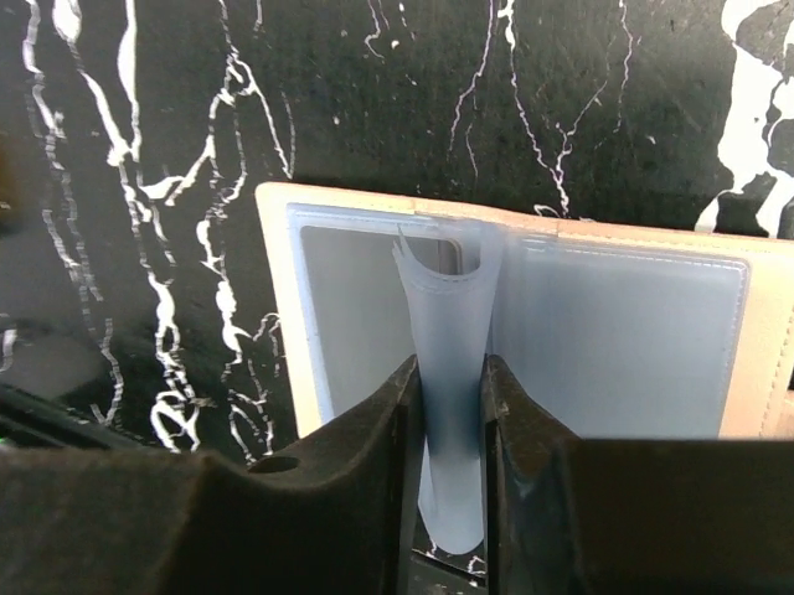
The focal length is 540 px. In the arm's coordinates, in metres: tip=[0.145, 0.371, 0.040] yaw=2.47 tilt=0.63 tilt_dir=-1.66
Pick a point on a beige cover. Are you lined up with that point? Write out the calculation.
Beige cover: pixel (761, 415)
Going straight down, the gripper lands at: (450, 366)
Offset right in the image ≈ 0.082 m
Offset up in the image ≈ -0.013 m
Image right, in the arm's axes = (cos(yaw), sin(yaw)) = (cos(2.47), sin(2.47)) = (-0.783, 0.622)
Image up, in the arm's axes = (-sin(yaw), cos(yaw)) = (-0.622, -0.783)
Move = offset right · image right + offset up · image up = 0.082 · (-0.783, 0.622) + (-0.013) · (-0.622, -0.783) = (-0.056, 0.061) m
Goal = tip + move = (0.145, 0.371) + (-0.056, 0.061) = (0.089, 0.432) m
Length of the move = √((-0.056)² + 0.061²) = 0.083 m
Lined up (within 0.02 m)? 0.083 ≥ 0.02, so no
